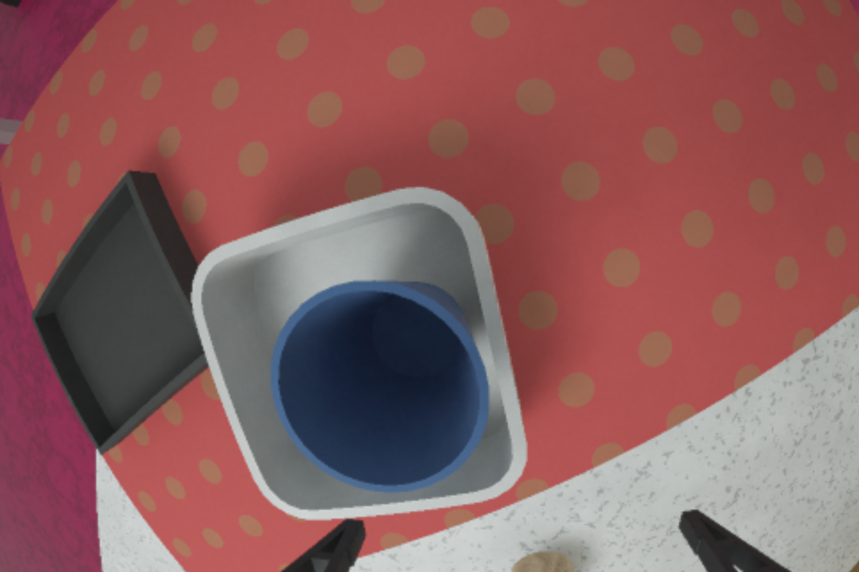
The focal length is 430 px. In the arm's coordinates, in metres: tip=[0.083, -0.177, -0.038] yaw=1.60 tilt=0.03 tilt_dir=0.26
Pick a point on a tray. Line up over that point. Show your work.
Tray: pixel (123, 312)
Spot straight below the gripper: (516, 447)
Gap right in the picture ≈ -0.251 m
Gap up in the picture ≈ 0.052 m
Picture right, in the arm's axes = (cos(yaw), sin(yaw)) = (cos(1.60), sin(1.60)) = (-0.029, 1.000)
Picture up, in the arm's axes = (-sin(yaw), cos(yaw)) = (-1.000, -0.029)
Move = gap right × picture right + gap up × picture up = -0.251 × (-0.029, 1.000) + 0.052 × (-1.000, -0.029) = (-0.045, -0.253) m
Target = tip + move = (0.083, -0.177) + (-0.045, -0.253) = (0.038, -0.430) m
Length of the move = √((-0.045)² + (-0.253)²) = 0.257 m
Already lined up (within 0.02 m)? 0.257 ≥ 0.02, so no
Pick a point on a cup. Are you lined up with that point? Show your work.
Cup: pixel (382, 384)
Spot straight below the gripper: (516, 447)
Gap right in the picture ≈ -0.061 m
Gap up in the picture ≈ 0.019 m
Picture right, in the arm's axes = (cos(yaw), sin(yaw)) = (cos(1.60), sin(1.60)) = (-0.029, 1.000)
Picture up, in the arm's axes = (-sin(yaw), cos(yaw)) = (-1.000, -0.029)
Move = gap right × picture right + gap up × picture up = -0.061 × (-0.029, 1.000) + 0.019 × (-1.000, -0.029) = (-0.017, -0.062) m
Target = tip + move = (0.083, -0.177) + (-0.017, -0.062) = (0.066, -0.239) m
Length of the move = √((-0.017)² + (-0.062)²) = 0.064 m
Lined up (within 0.02 m)? 0.064 ≥ 0.02, so no
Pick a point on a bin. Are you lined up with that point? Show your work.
Bin: pixel (287, 277)
Spot straight below the gripper: (516, 447)
Gap right in the picture ≈ -0.116 m
Gap up in the picture ≈ 0.068 m
Picture right, in the arm's axes = (cos(yaw), sin(yaw)) = (cos(1.60), sin(1.60)) = (-0.029, 1.000)
Picture up, in the arm's axes = (-sin(yaw), cos(yaw)) = (-1.000, -0.029)
Move = gap right × picture right + gap up × picture up = -0.116 × (-0.029, 1.000) + 0.068 × (-1.000, -0.029) = (-0.065, -0.118) m
Target = tip + move = (0.083, -0.177) + (-0.065, -0.118) = (0.018, -0.295) m
Length of the move = √((-0.065)² + (-0.118)²) = 0.135 m
Lined up (within 0.02 m)? 0.135 ≥ 0.02, so no
